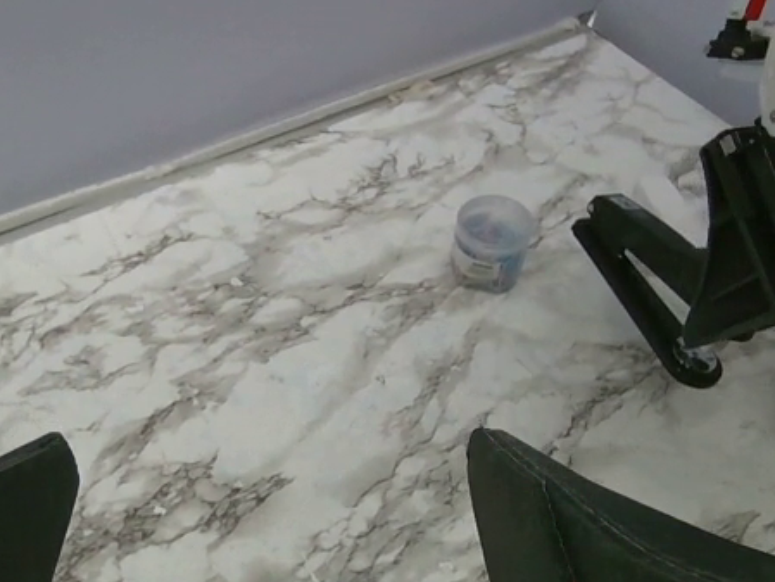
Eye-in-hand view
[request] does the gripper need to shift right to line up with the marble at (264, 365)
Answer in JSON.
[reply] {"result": false}
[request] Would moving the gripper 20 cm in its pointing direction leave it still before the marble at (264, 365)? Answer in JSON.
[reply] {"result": true}
